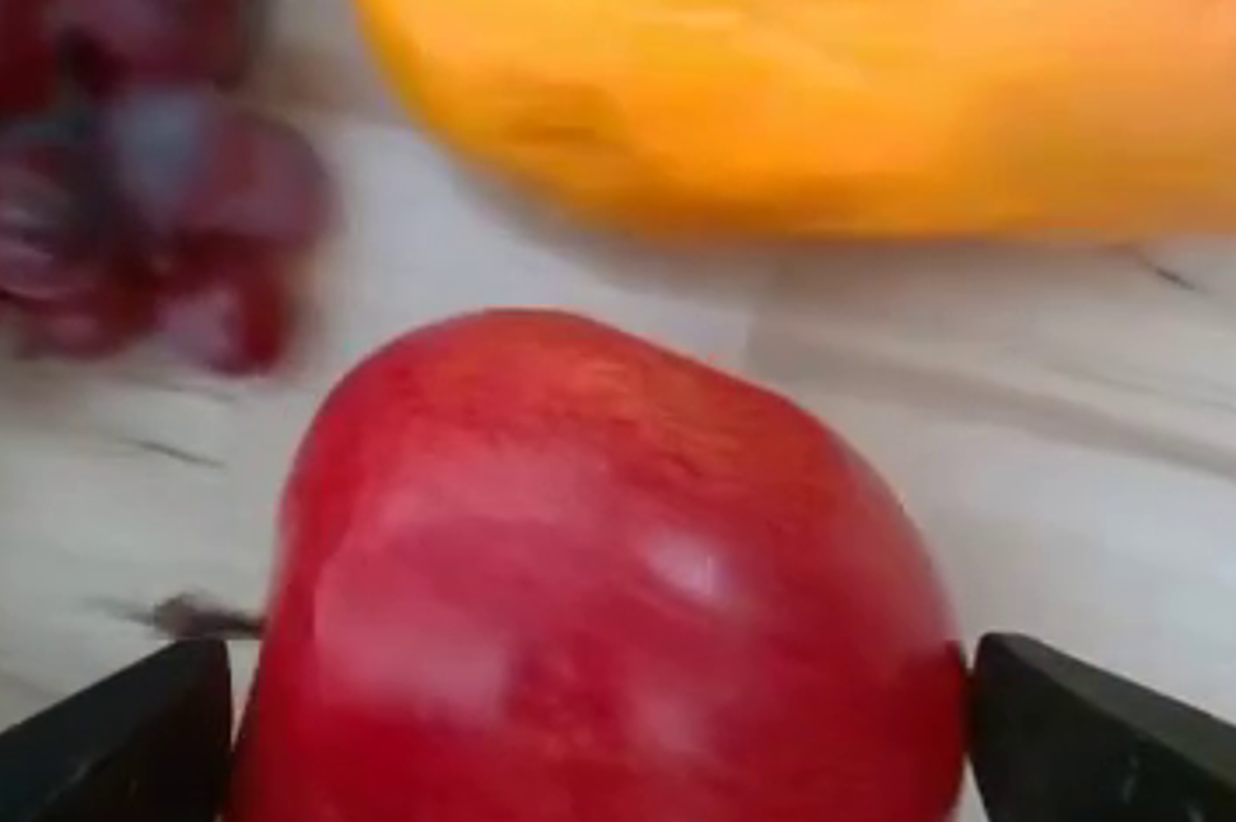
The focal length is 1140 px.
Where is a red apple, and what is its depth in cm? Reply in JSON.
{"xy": [586, 697], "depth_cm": 9.3}
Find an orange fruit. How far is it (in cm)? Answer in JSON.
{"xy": [870, 33], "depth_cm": 11.1}
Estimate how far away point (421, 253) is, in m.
0.164
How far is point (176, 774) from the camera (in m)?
0.092
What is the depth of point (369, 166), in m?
0.164
